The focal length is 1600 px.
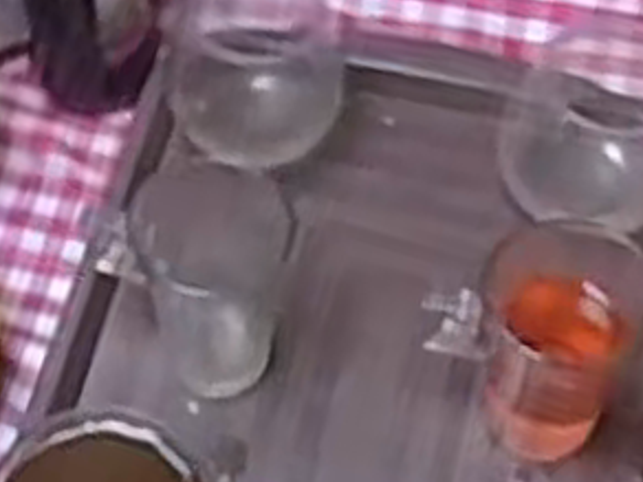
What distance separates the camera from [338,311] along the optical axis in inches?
31.65

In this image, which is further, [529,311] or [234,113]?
[234,113]

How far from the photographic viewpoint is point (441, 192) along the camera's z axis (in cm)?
83.9

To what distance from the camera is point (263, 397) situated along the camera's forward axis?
2.539 ft

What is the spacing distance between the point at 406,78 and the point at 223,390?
0.684 feet

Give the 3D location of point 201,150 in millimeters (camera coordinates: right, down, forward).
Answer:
(-61, -46, 818)

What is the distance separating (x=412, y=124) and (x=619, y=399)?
7.33 inches

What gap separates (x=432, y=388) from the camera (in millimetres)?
780

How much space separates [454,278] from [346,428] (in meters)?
0.10

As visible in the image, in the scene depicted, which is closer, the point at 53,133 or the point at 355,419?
the point at 355,419

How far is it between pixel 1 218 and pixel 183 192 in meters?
0.14

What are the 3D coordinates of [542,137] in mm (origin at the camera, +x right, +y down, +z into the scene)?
(114, -54, 843)

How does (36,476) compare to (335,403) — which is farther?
(335,403)

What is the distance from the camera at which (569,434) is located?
76.4cm

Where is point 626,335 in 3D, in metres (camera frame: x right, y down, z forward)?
(0.131, 0.041, 0.711)

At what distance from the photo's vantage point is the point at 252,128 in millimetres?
827

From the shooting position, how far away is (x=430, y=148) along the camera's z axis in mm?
855

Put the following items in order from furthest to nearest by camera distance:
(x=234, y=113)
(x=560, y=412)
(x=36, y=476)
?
(x=234, y=113), (x=560, y=412), (x=36, y=476)

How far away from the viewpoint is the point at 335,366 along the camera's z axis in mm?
786

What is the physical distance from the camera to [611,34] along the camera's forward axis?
870mm

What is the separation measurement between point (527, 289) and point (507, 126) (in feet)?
0.44

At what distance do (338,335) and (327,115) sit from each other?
0.12 meters

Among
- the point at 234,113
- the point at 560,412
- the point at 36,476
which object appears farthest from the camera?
the point at 234,113
